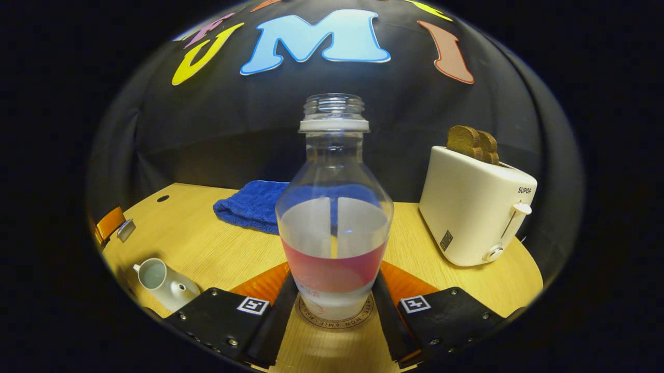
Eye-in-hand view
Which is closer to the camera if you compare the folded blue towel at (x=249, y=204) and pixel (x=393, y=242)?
It's pixel (x=393, y=242).

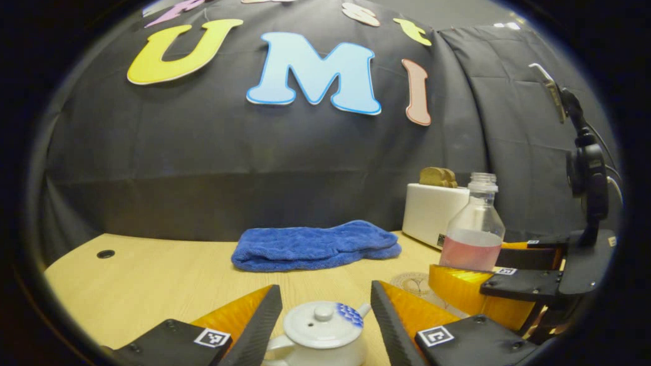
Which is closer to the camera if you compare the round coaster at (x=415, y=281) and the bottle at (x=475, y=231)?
It's the bottle.

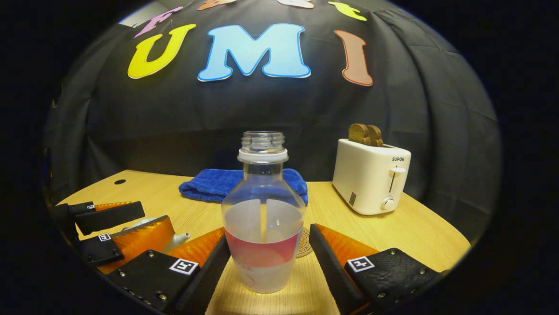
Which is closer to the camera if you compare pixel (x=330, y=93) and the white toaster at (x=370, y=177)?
It's the white toaster at (x=370, y=177).

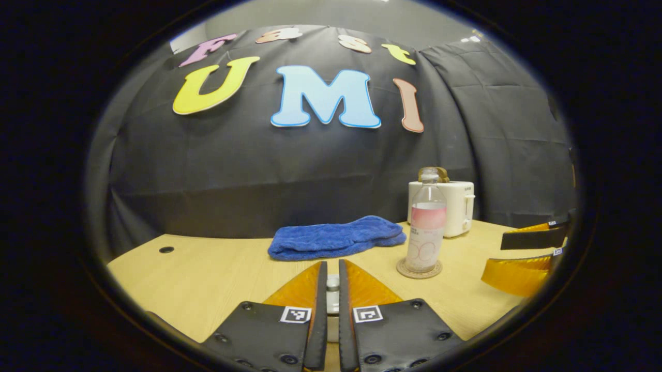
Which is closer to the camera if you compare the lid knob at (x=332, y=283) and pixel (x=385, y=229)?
It's the lid knob at (x=332, y=283).

